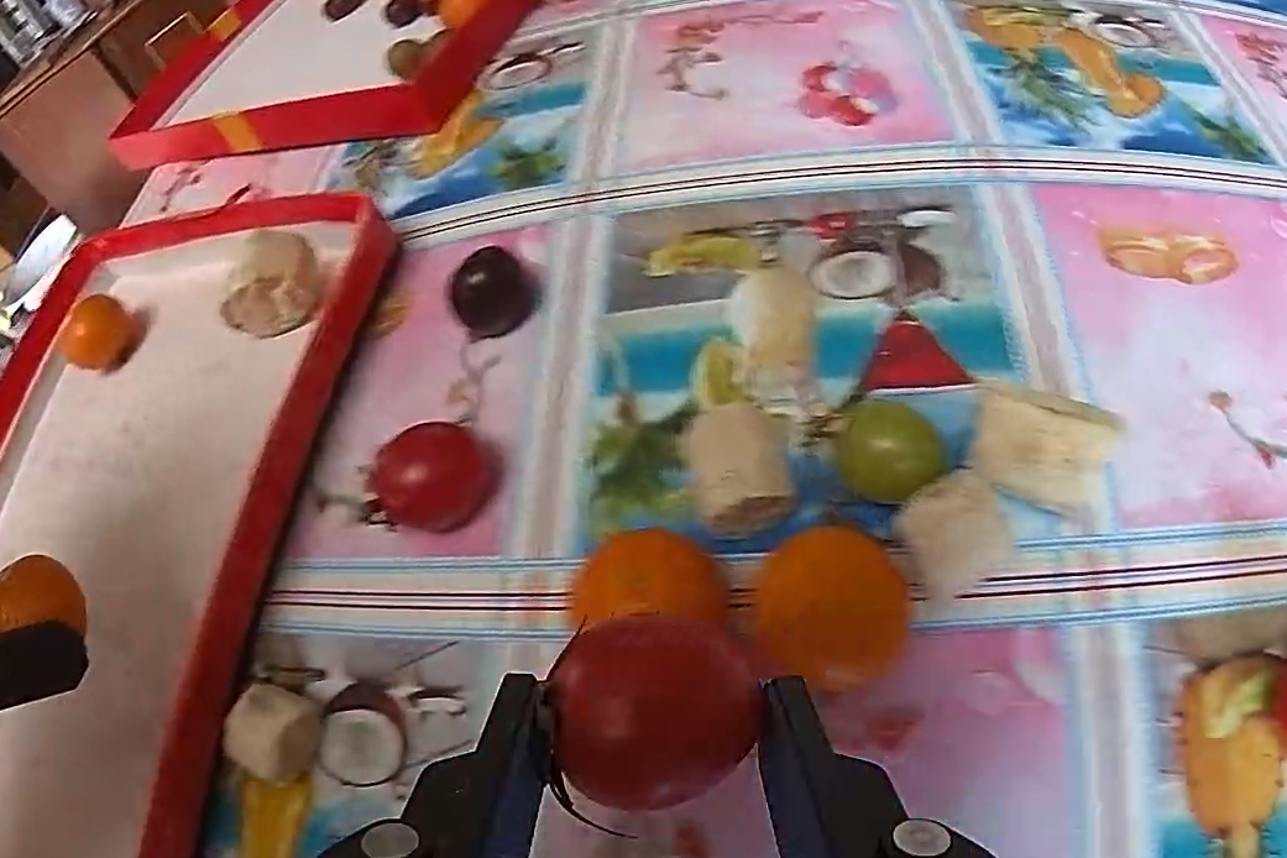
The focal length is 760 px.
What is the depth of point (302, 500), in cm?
23.4
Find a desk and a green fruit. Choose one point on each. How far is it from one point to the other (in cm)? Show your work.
Desk: at (1186, 294), depth ≈ 19.1 cm
Green fruit: at (891, 449), depth ≈ 17.2 cm
Gap across the image ≈ 12.6 cm
Depth gap = 19.1 - 17.2 = 1.9 cm
Distance = √(gap across the image² + depth gap²) = √(12.6² + 1.9²) = 12.7 cm
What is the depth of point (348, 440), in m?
0.240
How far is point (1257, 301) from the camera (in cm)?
18.4
